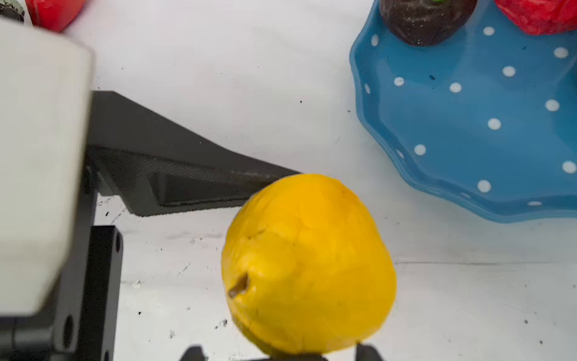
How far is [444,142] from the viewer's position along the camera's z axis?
27.1 cm

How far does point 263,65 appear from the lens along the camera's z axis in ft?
1.102

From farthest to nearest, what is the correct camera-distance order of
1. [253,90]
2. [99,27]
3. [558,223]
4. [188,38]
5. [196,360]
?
[99,27] > [188,38] > [253,90] > [558,223] > [196,360]

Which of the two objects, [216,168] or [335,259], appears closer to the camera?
[335,259]

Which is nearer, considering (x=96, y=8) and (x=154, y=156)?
(x=154, y=156)

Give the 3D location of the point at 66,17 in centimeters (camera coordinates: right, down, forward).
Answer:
(-22.8, -15.6, 40.1)

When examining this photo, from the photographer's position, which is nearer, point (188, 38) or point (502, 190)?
point (502, 190)

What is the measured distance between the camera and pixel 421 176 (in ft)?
0.864

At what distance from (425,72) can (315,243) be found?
21.7cm

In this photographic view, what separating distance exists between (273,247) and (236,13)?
0.982ft

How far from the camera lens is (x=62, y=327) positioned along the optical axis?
10.6 cm

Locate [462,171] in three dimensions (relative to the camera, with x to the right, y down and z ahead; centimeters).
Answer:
(11.0, -0.7, 26.3)

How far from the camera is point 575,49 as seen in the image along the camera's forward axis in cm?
26.3

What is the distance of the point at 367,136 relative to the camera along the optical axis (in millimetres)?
295

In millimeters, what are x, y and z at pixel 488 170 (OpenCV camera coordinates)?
(124, -7, 259)

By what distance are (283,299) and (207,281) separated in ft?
0.651

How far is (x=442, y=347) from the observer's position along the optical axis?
0.248m

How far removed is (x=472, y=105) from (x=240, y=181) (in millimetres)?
197

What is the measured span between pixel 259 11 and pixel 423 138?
0.593 feet

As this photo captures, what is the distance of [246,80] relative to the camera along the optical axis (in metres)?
0.336

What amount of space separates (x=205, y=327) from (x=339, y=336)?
189mm

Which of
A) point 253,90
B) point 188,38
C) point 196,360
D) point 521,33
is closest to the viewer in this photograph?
point 196,360

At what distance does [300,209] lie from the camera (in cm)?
11.3
